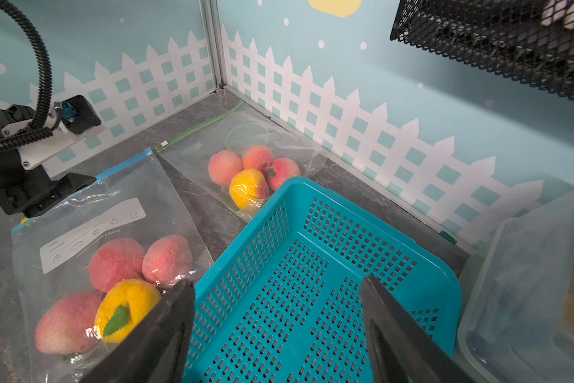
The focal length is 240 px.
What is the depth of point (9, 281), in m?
0.380
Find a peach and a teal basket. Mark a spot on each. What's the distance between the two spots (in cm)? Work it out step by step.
Peach: pixel (117, 260), depth: about 35.8 cm
Teal basket: pixel (279, 318), depth: about 35.9 cm
Gap across the image: about 25.9 cm
Depth gap = 35.9 - 35.8 = 0.1 cm
Distance = sqrt(gap across the image^2 + depth gap^2) = sqrt(25.9^2 + 0.1^2) = 25.9 cm
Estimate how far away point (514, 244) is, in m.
0.307
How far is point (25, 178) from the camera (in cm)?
28.7
